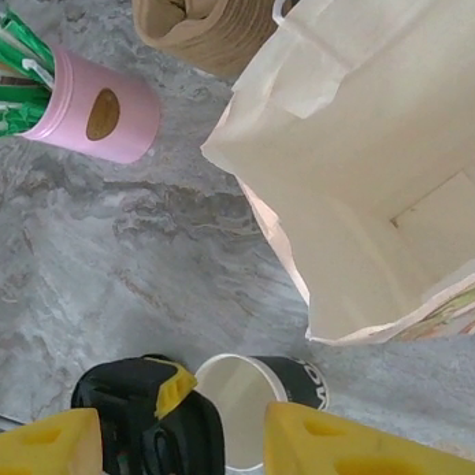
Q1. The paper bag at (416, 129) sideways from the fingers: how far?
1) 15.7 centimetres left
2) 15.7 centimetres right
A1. 2) 15.7 centimetres right

